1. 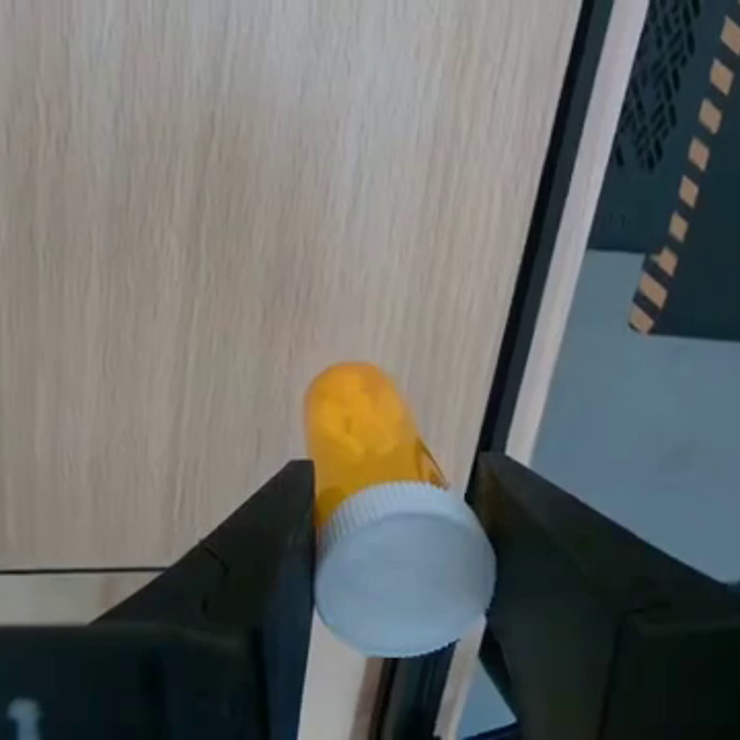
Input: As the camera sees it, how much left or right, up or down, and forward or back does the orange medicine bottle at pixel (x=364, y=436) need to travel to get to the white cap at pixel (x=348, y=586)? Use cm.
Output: 0.4cm left, then 1.7cm down, then 3.0cm back
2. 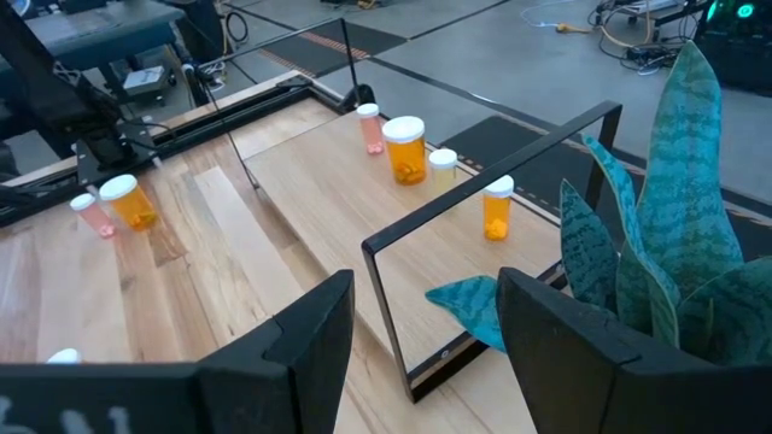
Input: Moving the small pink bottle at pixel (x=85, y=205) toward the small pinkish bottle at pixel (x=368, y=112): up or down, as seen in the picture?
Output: up
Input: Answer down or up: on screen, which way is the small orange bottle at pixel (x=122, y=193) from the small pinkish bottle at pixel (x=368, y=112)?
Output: down
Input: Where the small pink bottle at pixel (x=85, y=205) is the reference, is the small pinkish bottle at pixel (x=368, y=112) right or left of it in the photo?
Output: right
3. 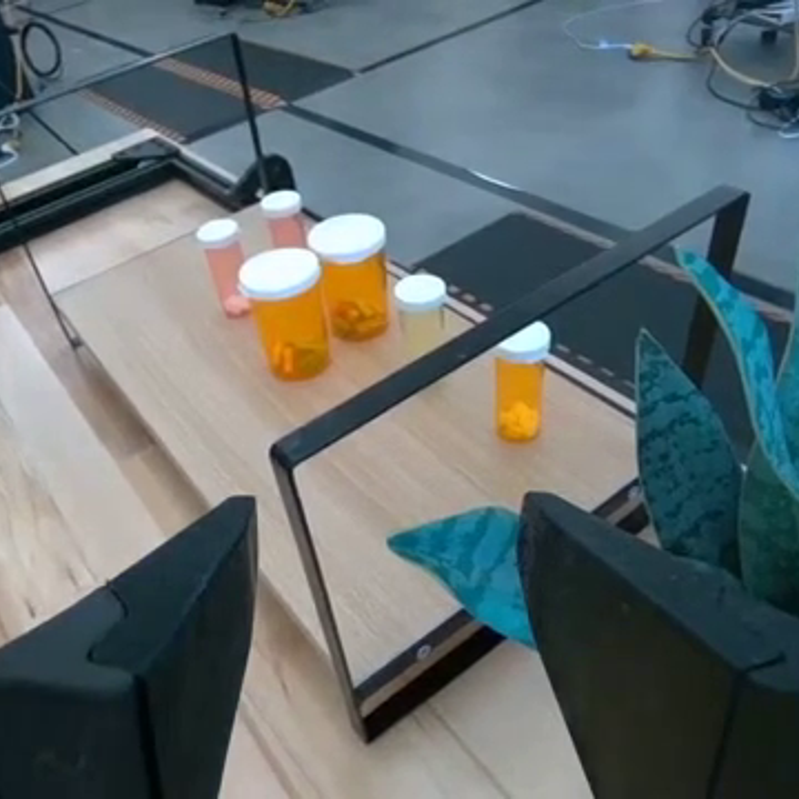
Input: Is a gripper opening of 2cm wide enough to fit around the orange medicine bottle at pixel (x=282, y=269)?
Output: no
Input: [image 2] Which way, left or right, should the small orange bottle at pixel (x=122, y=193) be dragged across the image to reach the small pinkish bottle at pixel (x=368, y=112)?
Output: right
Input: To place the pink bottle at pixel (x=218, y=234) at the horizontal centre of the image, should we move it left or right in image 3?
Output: right
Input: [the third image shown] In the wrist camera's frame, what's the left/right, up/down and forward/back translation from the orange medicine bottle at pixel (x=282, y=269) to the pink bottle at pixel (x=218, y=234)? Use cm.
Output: 4.4cm left, then 3.3cm up, then 5.7cm forward
